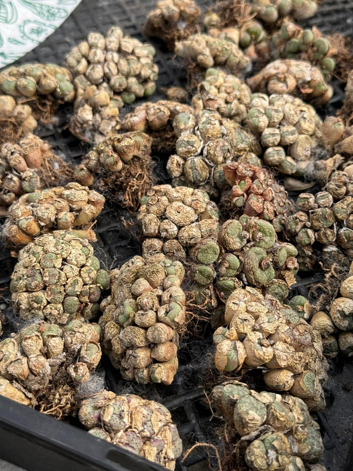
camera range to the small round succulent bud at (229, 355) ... 33 centimetres
